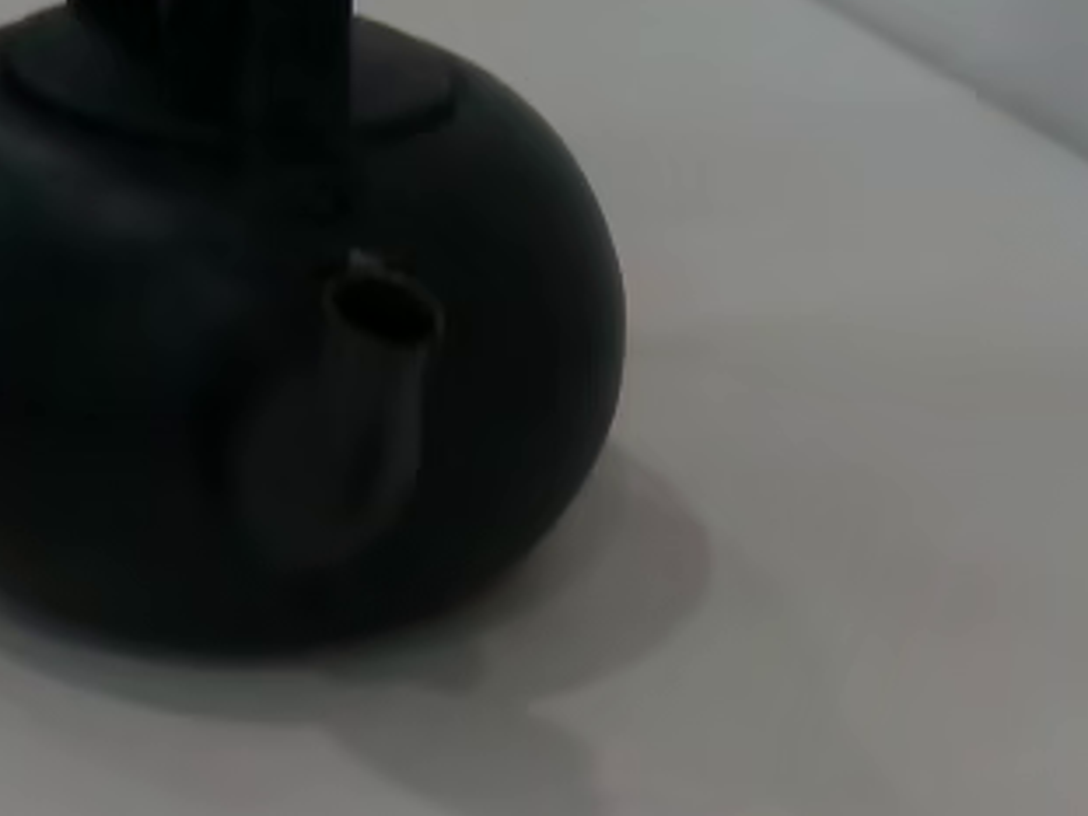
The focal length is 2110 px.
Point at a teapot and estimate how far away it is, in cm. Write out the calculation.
Location: (211, 344)
Endpoints: (14, 21), (435, 615)
Size in pixels = sqrt((435 - 14)^2 + (615 - 21)^2) = 728 px
Actual size: about 11.4 cm
Depth = focal length * actual size / size in pixels = 2110 * 11.4 / 728 = 33.0 cm
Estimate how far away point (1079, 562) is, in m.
0.410
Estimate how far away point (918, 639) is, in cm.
37.8
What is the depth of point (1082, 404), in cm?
47.3
